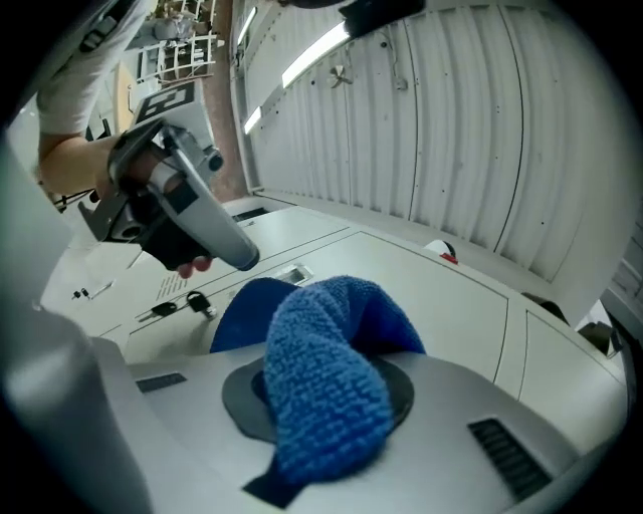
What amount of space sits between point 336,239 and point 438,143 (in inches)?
47.58

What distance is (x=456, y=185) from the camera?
2.624ft

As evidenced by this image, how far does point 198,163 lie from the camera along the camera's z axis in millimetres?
117

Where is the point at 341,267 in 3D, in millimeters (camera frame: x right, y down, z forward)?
(24, 15, 203)

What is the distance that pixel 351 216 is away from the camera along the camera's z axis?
1.52 metres

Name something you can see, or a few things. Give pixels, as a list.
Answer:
- cloth (327, 387)

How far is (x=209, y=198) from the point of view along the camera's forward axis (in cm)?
8.2

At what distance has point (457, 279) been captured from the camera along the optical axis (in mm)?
160

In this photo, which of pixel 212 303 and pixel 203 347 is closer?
pixel 203 347

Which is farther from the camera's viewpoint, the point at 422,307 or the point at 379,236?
the point at 379,236

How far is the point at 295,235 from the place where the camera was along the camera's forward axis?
0.974 feet

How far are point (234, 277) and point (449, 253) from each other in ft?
1.23

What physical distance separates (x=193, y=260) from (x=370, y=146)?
164.0cm

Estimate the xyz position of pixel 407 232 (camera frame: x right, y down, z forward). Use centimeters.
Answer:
(68.1, -19.3, 112.5)

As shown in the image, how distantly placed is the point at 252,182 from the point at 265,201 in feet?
3.08

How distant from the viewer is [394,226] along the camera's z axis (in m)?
1.21

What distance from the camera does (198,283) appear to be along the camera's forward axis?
189mm

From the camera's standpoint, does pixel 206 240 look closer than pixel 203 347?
Yes
